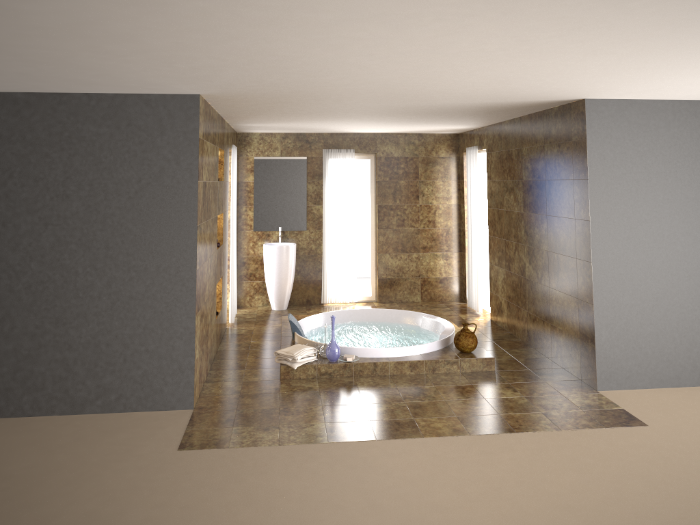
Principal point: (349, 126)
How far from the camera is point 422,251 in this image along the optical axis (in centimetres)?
879

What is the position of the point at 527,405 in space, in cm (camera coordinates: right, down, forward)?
(141, 221, 468)

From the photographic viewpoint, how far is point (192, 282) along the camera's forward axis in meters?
4.73

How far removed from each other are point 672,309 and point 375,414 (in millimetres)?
2758

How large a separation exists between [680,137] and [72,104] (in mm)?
5238

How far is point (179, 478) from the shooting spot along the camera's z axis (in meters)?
3.56

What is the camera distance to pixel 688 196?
5.26 m

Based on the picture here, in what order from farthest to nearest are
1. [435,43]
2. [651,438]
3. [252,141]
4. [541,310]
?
[252,141] → [541,310] → [651,438] → [435,43]

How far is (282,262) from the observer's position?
26.7 feet

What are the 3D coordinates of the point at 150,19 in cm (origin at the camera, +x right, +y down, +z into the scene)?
(-89, -48, 263)

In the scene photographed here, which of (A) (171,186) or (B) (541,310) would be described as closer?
(A) (171,186)

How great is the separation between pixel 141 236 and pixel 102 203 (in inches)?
15.9

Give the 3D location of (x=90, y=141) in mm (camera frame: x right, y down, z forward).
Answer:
(-2082, 117, 4742)

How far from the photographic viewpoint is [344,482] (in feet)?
11.5

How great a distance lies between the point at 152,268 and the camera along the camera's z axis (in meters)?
4.71

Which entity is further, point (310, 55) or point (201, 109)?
point (201, 109)

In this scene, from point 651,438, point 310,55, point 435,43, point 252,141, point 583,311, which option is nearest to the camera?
point 435,43

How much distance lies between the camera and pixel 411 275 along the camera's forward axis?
874 centimetres

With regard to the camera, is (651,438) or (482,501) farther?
(651,438)

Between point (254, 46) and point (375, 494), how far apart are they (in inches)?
103

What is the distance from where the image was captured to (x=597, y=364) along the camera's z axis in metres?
5.03

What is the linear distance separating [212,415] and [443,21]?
3562 millimetres

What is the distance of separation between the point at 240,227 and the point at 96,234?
3926 millimetres
